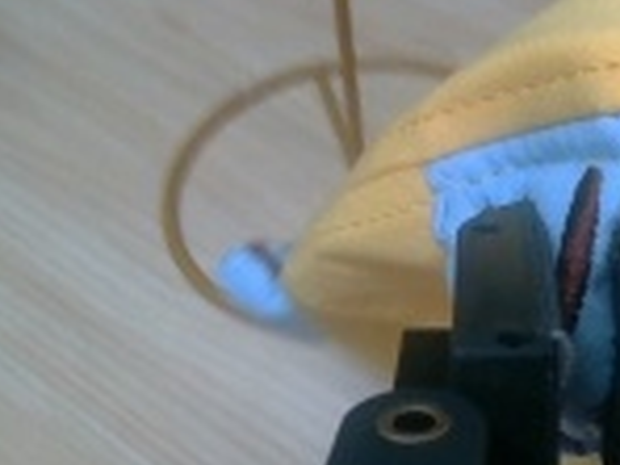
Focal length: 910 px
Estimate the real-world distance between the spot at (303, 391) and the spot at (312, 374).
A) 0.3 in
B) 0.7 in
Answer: A) 0.3 in
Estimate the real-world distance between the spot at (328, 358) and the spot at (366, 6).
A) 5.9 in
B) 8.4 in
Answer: B) 8.4 in
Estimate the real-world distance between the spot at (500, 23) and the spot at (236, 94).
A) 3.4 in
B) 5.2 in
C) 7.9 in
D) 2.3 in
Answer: B) 5.2 in
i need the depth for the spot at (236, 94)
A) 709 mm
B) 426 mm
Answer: B) 426 mm
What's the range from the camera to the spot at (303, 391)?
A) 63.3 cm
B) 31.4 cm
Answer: B) 31.4 cm
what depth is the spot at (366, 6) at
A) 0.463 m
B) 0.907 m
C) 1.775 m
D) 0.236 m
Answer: A) 0.463 m
